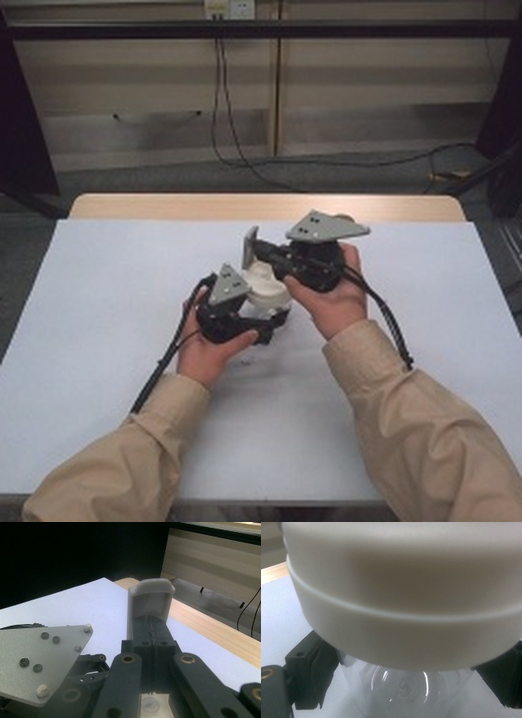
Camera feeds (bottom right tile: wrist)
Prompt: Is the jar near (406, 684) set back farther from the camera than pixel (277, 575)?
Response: nope

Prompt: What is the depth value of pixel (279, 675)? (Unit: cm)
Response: 5.8 cm

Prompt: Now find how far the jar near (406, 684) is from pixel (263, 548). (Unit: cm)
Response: 140.6 cm

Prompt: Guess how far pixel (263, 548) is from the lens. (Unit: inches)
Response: 44.2 in

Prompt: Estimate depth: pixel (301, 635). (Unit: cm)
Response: 16.4 cm

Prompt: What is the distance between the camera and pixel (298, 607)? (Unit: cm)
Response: 19.5 cm

